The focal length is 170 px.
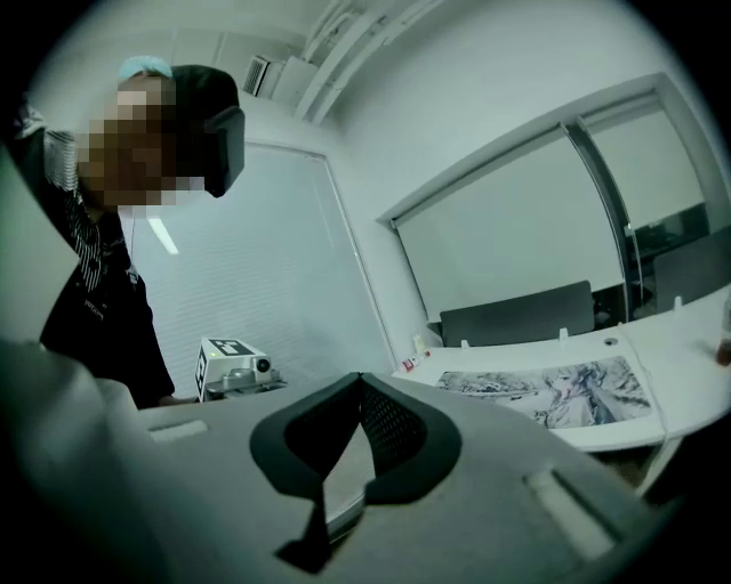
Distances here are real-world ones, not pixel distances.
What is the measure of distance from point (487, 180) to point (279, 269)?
1212 mm

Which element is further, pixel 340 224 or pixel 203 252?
pixel 340 224

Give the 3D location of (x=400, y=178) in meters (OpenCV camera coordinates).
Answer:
(0.239, -0.725, 0.993)

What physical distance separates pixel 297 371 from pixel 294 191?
0.981 meters

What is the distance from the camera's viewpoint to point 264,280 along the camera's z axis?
2.371 feet

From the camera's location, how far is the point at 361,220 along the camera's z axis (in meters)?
1.144

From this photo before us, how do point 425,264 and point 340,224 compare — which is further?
point 425,264

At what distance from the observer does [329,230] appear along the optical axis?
3.270 feet

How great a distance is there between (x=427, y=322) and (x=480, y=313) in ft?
1.748

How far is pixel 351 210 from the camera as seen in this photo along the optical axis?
1.109 meters

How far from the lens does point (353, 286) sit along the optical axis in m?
1.025

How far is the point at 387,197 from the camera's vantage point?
3.624ft

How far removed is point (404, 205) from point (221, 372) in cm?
125.2

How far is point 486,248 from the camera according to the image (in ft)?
2.829

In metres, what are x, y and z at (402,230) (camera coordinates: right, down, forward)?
(0.298, -0.451, 1.259)

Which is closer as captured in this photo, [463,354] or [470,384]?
[470,384]

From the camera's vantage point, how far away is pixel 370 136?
1.052 meters
